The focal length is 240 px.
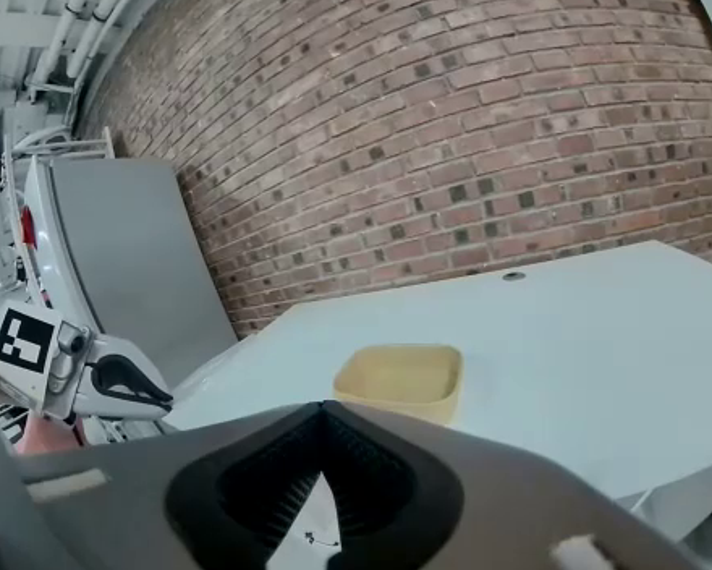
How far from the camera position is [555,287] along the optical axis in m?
0.455

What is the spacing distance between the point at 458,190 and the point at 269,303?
79.8 cm

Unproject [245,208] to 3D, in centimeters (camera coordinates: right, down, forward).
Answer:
(-41.7, -29.5, 84.4)

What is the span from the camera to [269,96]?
66.4cm

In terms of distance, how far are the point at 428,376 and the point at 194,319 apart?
2.883 ft

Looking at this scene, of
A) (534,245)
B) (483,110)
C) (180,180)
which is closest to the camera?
(483,110)

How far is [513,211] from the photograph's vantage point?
1.942 feet

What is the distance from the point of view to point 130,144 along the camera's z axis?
93.3 cm

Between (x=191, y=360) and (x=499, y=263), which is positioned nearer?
(x=499, y=263)

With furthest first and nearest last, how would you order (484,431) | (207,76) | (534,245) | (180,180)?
(180,180)
(207,76)
(534,245)
(484,431)

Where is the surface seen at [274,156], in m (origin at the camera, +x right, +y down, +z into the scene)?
(-0.269, -0.438, 0.738)

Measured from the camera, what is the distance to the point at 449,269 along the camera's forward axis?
0.703 metres

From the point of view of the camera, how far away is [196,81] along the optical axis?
0.704 m

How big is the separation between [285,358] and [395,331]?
0.844 ft

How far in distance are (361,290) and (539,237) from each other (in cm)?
55.4

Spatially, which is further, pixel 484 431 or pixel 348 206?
pixel 348 206

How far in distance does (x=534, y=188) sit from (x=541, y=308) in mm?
348

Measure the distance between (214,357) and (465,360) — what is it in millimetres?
927

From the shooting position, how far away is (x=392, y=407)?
0.265 m

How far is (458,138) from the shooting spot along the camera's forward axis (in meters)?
0.570

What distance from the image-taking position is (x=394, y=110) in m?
0.590

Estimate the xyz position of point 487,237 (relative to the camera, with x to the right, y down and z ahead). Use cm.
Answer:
(36.7, -13.1, 63.8)

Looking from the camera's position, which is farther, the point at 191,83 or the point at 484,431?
the point at 191,83
